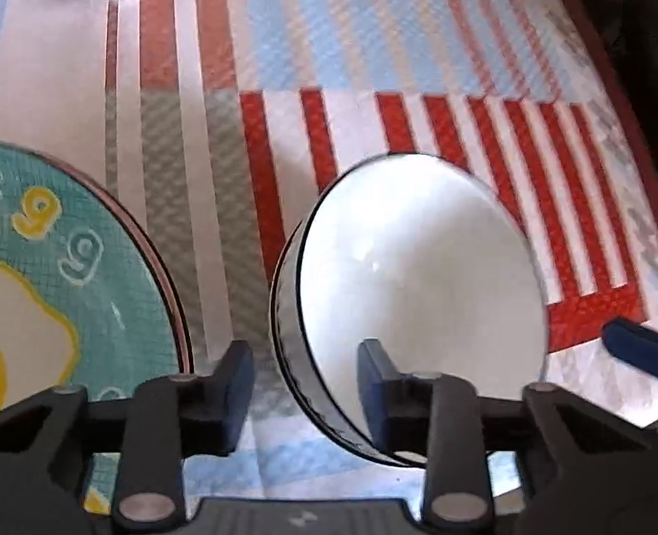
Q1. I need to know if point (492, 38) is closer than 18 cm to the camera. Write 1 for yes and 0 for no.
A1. 0

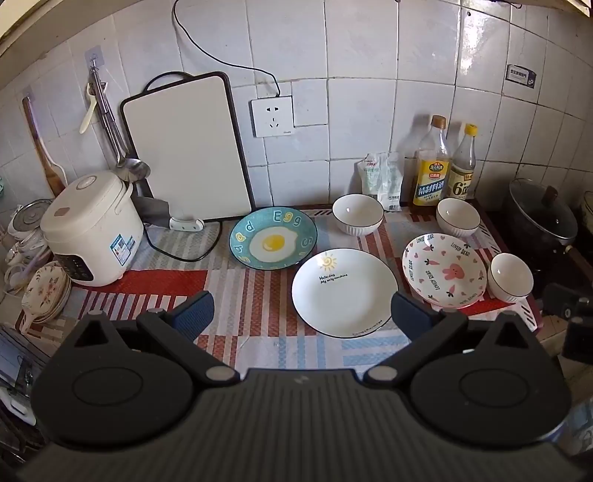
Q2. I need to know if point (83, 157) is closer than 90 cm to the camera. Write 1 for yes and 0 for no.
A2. 1

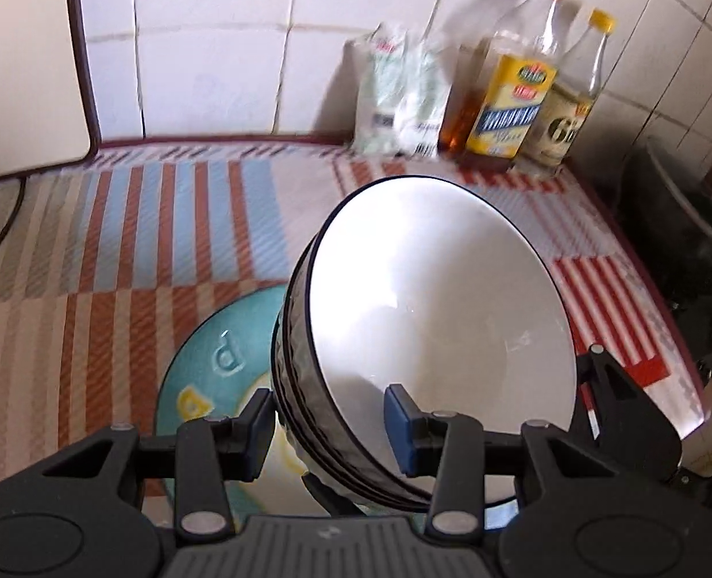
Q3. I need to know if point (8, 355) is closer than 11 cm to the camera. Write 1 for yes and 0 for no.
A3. 0

